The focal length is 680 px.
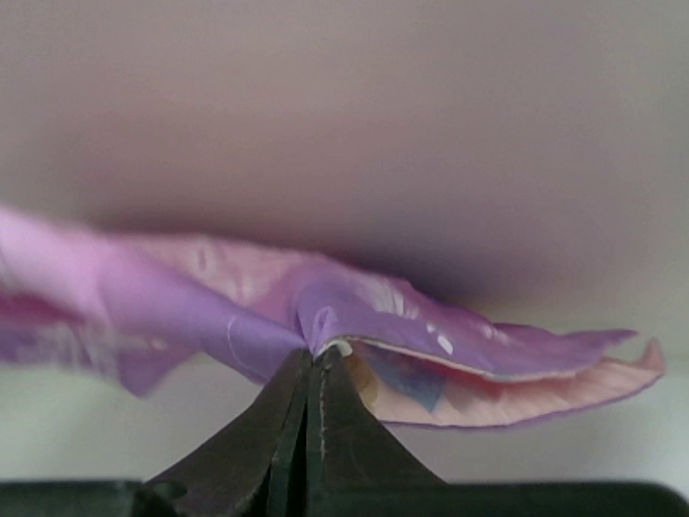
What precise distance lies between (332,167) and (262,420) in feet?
1.131

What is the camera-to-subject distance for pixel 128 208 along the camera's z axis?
1.717ft

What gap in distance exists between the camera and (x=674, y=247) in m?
0.429

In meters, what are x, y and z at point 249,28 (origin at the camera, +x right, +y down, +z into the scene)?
(-0.050, -0.120, 0.351)

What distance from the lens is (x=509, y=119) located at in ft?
1.203

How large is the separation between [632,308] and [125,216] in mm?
396

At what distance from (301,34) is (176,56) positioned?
7.9 centimetres

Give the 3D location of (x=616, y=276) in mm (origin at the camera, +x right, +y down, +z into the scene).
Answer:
(189, 13, 468)

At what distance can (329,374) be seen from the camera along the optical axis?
4.80 inches

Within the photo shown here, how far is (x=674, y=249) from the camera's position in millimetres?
430

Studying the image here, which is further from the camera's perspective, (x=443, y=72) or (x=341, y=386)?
(x=443, y=72)

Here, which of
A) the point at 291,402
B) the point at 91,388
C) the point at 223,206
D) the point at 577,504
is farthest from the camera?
the point at 91,388

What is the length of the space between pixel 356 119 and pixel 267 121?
0.181ft

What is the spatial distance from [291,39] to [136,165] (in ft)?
0.583

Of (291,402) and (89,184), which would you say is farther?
(89,184)

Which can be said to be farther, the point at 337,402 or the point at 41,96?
the point at 41,96

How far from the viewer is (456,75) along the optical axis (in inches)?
13.74

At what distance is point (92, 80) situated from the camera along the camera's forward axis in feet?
1.338

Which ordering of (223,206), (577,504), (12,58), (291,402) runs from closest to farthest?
(577,504) → (291,402) → (12,58) → (223,206)

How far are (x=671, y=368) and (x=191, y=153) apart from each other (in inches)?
16.28

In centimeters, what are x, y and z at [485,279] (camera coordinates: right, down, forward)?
(10.5, 1.6, 50.4)

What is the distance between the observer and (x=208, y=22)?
35.3 centimetres

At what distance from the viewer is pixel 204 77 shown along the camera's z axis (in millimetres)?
387
